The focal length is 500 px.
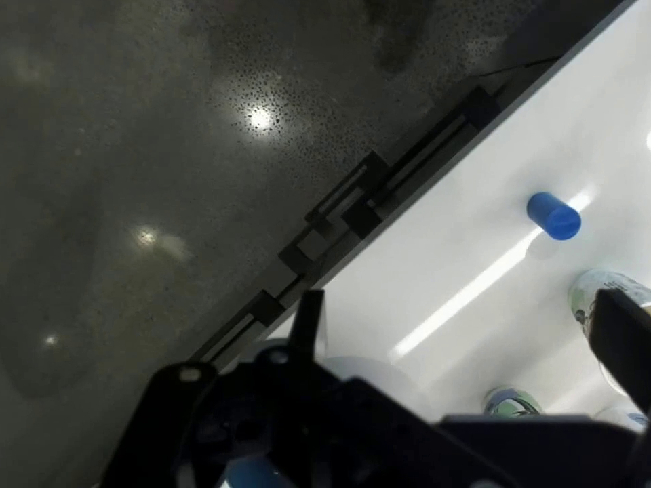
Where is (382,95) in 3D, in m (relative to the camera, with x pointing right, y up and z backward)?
(0.150, 0.389, -1.298)

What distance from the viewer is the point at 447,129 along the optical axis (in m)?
0.56

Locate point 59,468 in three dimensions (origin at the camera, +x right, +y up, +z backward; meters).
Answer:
(-0.895, -0.762, -1.762)

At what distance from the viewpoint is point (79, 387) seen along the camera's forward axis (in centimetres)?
165.5

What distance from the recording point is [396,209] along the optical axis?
500 mm

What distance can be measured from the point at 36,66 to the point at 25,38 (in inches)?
2.69

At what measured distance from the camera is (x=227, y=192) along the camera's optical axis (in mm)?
1419

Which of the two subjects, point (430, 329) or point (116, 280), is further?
point (116, 280)

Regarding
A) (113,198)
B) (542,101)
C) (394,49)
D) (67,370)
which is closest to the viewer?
(542,101)

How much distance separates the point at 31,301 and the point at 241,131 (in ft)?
2.79

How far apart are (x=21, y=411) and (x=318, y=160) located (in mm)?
1288

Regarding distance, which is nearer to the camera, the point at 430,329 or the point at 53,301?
the point at 430,329

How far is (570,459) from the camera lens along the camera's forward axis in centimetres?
8.2

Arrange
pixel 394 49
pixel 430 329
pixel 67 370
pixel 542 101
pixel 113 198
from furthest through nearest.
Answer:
pixel 67 370
pixel 113 198
pixel 394 49
pixel 430 329
pixel 542 101

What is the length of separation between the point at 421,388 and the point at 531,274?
16.7cm

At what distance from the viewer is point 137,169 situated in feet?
4.70

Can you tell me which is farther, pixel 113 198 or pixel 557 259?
pixel 113 198

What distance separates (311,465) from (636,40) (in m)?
0.46

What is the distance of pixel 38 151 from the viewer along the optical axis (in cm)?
145.4

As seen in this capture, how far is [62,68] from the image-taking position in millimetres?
1379

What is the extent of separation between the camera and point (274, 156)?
1375 millimetres

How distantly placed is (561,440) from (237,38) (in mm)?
1369

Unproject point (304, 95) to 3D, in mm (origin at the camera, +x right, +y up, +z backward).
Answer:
(-53, 391, -1323)
